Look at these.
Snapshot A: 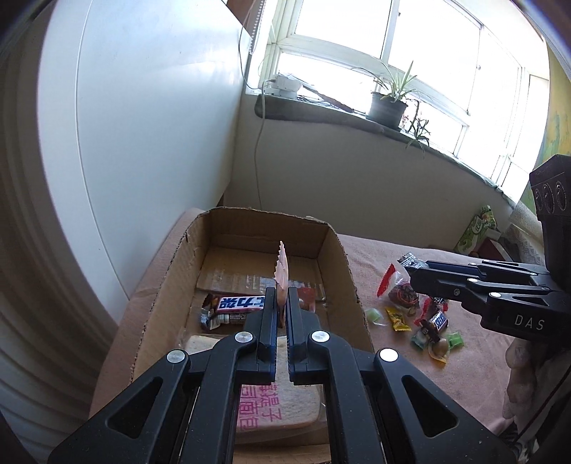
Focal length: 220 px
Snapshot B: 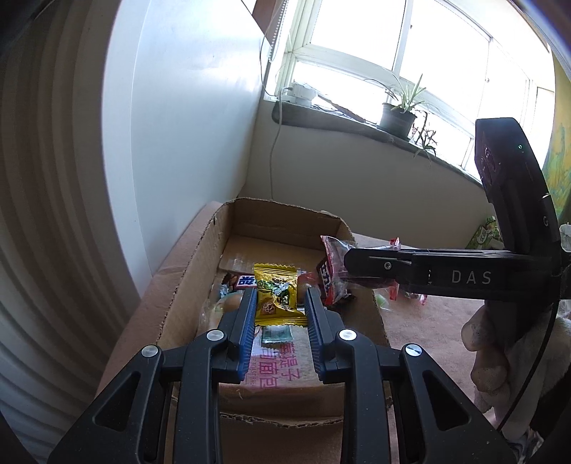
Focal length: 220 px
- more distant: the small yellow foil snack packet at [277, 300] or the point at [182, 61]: the point at [182, 61]
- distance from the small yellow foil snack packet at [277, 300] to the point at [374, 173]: 0.756 meters
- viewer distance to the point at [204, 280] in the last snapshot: 0.216 meters
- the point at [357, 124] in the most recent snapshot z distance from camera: 0.652 meters
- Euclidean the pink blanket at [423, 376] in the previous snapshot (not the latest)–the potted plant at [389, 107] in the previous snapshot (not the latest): 0.818 meters
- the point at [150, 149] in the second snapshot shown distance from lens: 0.177 meters
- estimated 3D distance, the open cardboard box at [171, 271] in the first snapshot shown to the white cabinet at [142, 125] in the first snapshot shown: 0.157 meters
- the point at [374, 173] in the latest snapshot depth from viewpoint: 0.734 meters
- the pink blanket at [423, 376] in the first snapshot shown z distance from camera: 0.052 meters
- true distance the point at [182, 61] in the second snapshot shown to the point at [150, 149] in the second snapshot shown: 0.107 meters
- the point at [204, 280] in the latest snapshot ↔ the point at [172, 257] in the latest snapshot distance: 0.085 meters
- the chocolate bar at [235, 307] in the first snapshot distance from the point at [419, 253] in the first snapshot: 0.374 meters
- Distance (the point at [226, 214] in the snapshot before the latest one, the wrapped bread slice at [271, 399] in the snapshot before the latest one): 0.216 meters
